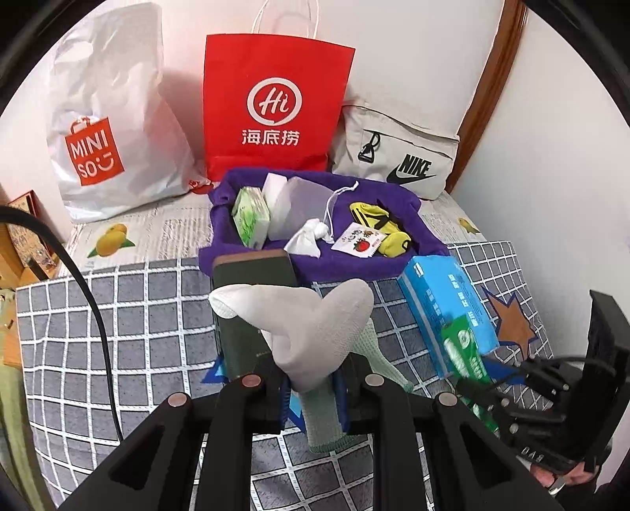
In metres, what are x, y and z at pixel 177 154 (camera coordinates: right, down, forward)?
(-0.208, -0.186, 0.305)

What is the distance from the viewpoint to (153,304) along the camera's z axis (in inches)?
9.05

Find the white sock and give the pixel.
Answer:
[315, 330]

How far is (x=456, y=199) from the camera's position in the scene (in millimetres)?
701

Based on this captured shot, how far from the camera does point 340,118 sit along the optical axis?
0.403 metres

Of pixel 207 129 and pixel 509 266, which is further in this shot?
pixel 509 266

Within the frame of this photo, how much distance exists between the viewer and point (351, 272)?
11.87 inches

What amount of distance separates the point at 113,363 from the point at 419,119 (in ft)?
2.285

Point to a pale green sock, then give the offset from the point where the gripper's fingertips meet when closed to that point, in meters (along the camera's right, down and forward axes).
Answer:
[327,417], offset (0.008, 0.030, -0.036)

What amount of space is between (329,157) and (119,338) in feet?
1.542

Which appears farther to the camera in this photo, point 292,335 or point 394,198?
point 394,198

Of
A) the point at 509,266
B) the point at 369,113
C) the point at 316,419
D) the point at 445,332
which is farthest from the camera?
the point at 509,266

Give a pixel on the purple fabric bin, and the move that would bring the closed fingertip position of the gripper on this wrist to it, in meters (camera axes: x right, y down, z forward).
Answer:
(417, 227), offset (0.187, -0.114, 0.260)

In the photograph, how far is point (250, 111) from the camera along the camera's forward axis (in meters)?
0.308

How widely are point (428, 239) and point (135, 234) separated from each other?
18.27 inches

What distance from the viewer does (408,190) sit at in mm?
445

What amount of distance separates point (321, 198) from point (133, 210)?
30.9 centimetres

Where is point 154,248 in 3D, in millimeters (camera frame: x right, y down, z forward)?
(-216, -34, 285)

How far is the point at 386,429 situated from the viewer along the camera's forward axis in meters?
0.053

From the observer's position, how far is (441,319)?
9.82 inches
